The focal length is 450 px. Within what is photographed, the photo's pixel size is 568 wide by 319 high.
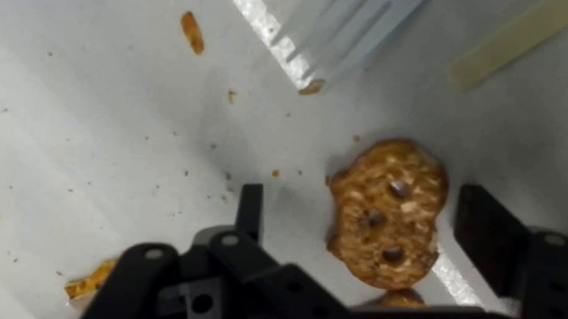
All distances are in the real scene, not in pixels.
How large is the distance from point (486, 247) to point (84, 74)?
148 millimetres

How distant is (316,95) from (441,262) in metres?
0.080

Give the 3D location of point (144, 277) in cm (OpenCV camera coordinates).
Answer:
(-3.2, 2.7, 10.2)

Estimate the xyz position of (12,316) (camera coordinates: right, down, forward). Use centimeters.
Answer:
(-12.3, 7.1, 20.2)

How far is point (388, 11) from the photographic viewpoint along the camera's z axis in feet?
0.469

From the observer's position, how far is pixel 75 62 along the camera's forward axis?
6.27 inches

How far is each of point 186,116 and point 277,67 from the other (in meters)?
0.038

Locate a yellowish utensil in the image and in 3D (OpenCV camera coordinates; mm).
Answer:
(549,18), at (81, -43, 141)

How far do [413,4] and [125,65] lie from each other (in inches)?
3.87

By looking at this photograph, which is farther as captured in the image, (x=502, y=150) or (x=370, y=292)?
(x=370, y=292)

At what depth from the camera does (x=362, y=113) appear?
157 mm

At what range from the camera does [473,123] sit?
0.155 m

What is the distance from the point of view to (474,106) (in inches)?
6.02

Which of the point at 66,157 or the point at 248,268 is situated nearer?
the point at 248,268

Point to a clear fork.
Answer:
(370, 1)

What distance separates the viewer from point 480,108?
0.502 ft

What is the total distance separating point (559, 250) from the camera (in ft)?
0.382

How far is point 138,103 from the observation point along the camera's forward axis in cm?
16.3
